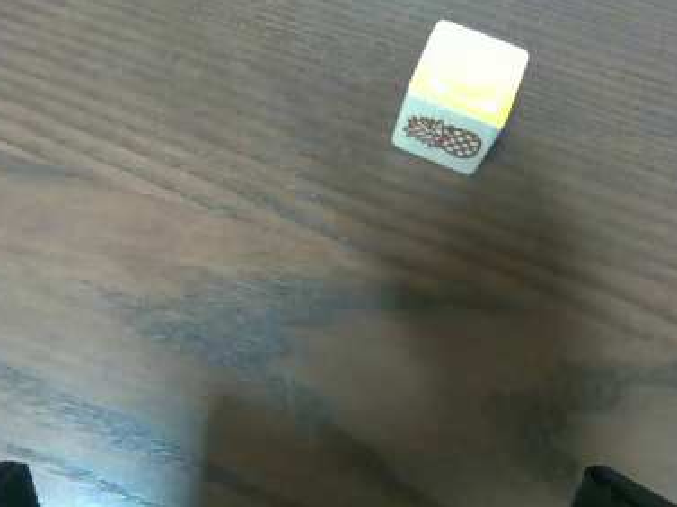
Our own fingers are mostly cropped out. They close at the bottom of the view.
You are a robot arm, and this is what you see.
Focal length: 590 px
Please estimate how far the plain pale cube at pixel [471, 65] lies ahead of the gripper tips along its pointing axis. 11.2 cm
How should I move — left/right, up/down — so the gripper aims at the plain pale cube at pixel [471, 65]? 5.1 cm to the right; 5.6 cm up
